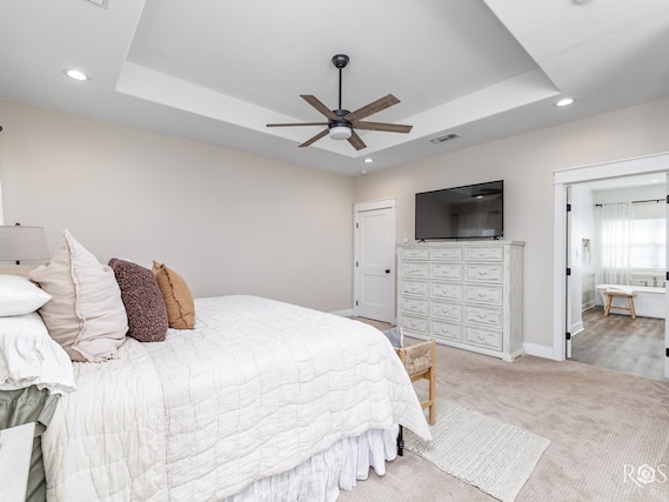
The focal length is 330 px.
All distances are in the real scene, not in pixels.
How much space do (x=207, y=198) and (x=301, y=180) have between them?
5.08 ft

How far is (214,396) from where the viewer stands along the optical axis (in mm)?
1272

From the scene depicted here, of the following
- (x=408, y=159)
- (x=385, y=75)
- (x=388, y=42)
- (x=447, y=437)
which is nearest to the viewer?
(x=447, y=437)

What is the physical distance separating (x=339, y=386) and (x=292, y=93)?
2.90 metres

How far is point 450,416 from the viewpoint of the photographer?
2.38m

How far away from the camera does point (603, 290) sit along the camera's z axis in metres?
6.33

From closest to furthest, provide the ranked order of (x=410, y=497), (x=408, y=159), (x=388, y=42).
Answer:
1. (x=410, y=497)
2. (x=388, y=42)
3. (x=408, y=159)

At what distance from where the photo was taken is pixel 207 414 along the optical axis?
4.08ft

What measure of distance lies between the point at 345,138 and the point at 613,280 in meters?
7.00

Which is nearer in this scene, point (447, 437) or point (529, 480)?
point (529, 480)

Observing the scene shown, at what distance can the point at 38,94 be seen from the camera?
2.77m

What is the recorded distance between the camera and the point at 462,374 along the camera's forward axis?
126 inches

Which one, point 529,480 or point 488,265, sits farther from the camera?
point 488,265

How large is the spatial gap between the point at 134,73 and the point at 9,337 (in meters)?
2.73

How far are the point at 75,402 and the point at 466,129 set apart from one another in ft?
13.1

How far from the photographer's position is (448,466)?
6.11 feet

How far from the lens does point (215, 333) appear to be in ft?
6.00

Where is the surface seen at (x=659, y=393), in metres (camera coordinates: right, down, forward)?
(2.71, 1.19, 2.84)

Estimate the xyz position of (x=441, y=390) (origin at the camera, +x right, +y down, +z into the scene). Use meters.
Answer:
(0.90, 1.19, 2.82)

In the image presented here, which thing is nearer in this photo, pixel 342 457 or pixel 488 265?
pixel 342 457

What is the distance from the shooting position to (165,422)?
3.72 feet

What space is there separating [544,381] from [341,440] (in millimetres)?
2352

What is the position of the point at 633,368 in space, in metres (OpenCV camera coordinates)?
(3.02, 1.19, 3.42)
